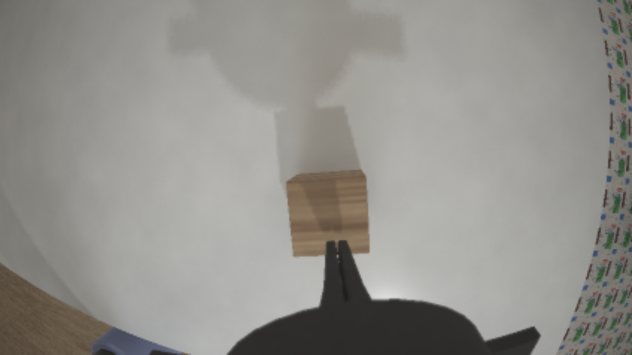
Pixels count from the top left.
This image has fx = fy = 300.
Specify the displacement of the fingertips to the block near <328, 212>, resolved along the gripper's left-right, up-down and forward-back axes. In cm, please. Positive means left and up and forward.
[0.4, 1.4, 1.3]
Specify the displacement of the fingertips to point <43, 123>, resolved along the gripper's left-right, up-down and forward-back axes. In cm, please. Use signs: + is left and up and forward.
[32.1, 7.1, 10.3]
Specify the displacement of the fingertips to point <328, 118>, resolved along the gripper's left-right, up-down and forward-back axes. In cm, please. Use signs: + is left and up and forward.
[0.2, 6.1, 6.8]
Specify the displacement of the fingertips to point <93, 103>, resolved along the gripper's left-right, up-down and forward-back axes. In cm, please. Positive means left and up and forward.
[22.5, 8.3, 9.5]
